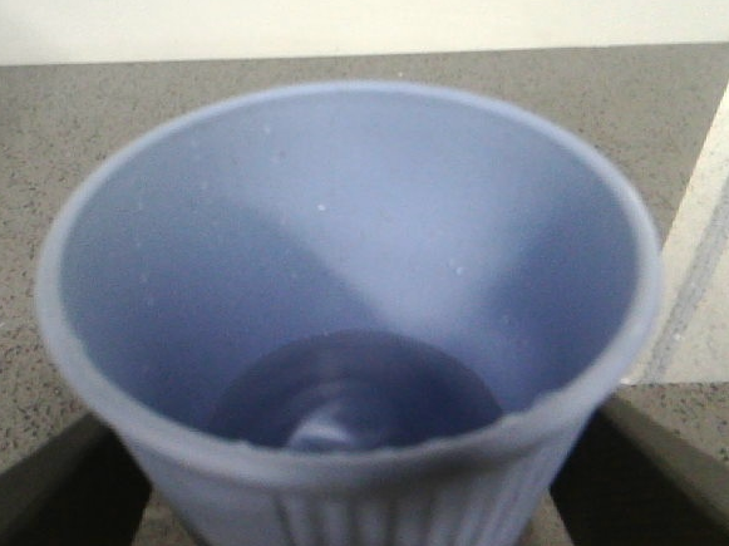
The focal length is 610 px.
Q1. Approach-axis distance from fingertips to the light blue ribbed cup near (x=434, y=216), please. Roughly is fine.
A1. About 2 centimetres

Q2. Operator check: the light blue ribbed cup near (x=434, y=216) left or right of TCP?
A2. Right

